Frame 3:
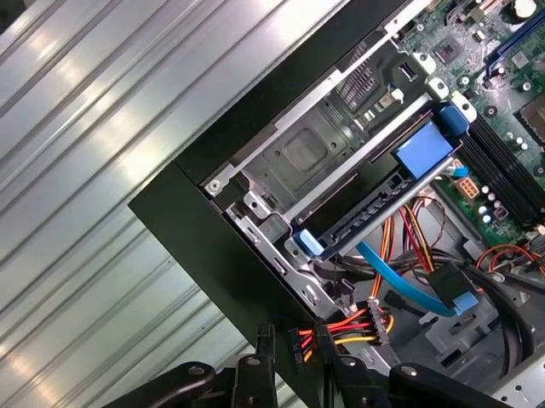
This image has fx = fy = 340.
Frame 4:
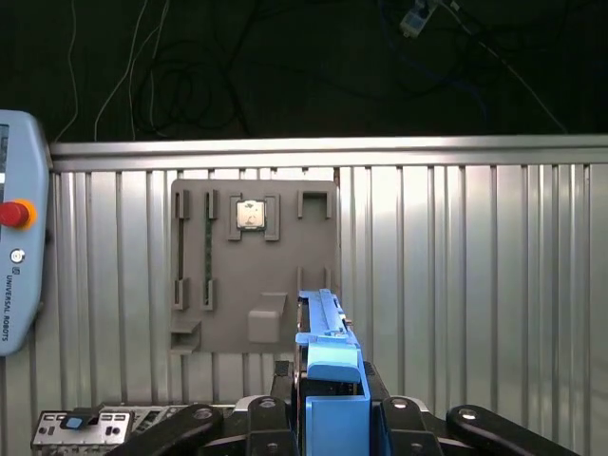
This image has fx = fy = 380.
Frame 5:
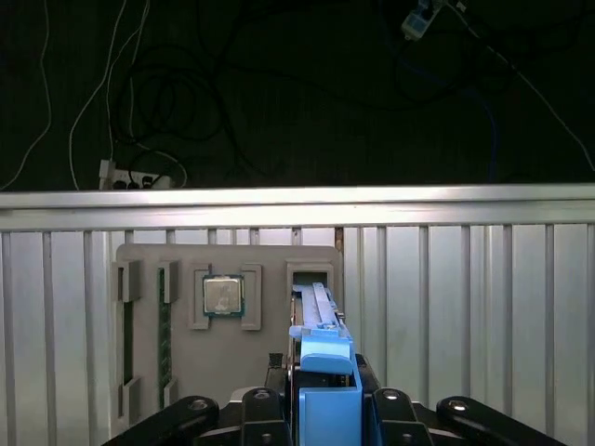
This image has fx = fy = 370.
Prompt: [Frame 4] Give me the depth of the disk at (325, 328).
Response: 0.165 m.

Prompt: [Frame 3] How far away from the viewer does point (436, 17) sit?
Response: Roughly 0.315 m.

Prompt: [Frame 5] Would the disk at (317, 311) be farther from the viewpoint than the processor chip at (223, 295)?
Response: nope

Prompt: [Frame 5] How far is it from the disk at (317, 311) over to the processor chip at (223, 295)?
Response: About 0.162 m apart.

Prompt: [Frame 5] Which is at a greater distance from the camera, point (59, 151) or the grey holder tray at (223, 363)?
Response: Point (59, 151) lies farther out.

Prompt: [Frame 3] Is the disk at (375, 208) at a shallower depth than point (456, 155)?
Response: yep

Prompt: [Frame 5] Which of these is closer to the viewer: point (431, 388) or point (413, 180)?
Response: The nearer one is point (431, 388).

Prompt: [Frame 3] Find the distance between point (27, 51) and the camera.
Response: Maybe 0.347 m.

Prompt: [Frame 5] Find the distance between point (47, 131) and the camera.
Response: Its depth is about 1.203 m.

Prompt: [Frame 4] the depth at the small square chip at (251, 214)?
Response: The depth is 0.459 m.

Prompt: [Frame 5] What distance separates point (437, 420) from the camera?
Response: Maybe 0.105 m.

